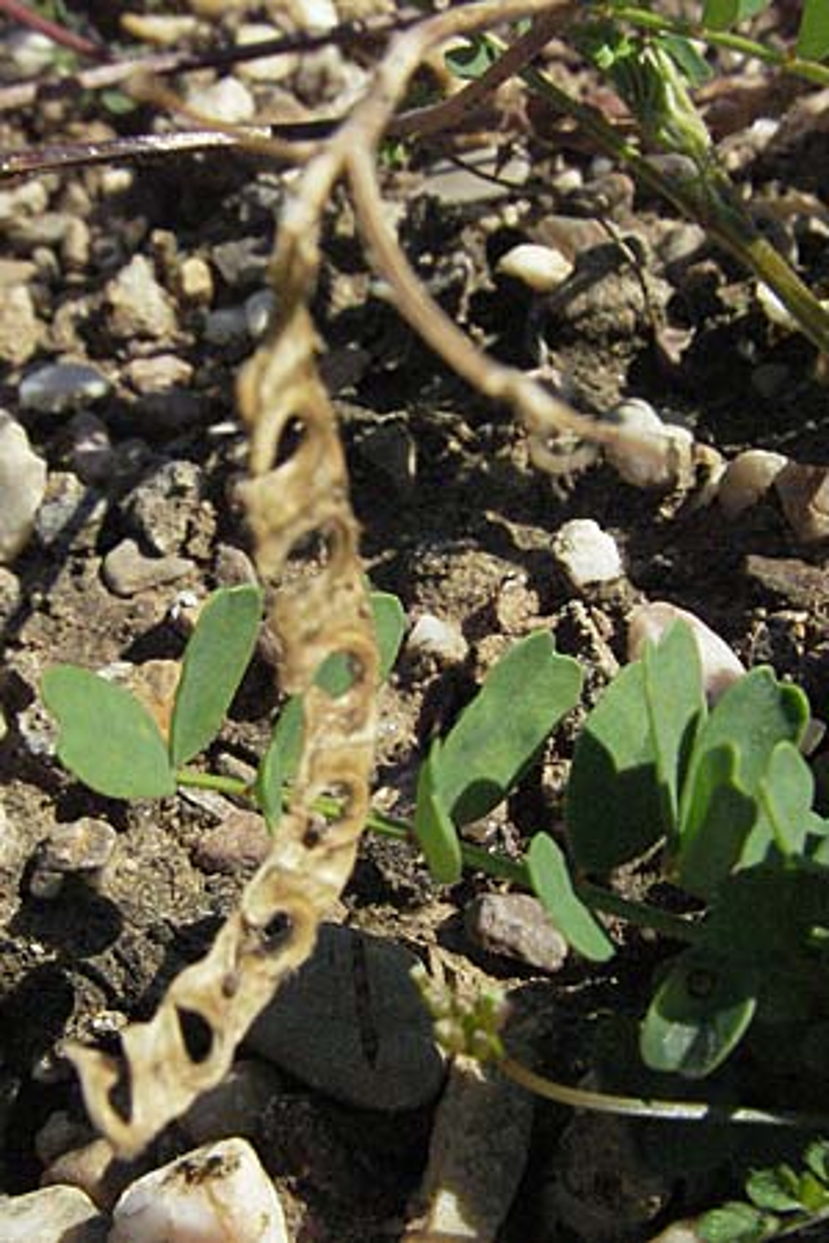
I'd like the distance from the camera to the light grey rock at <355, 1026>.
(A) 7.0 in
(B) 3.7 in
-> A
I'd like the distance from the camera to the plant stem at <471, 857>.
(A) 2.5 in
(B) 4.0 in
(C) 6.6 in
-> C
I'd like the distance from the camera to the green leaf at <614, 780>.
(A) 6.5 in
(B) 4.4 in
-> A
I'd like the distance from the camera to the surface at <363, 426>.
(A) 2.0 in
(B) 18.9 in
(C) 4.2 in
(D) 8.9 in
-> D
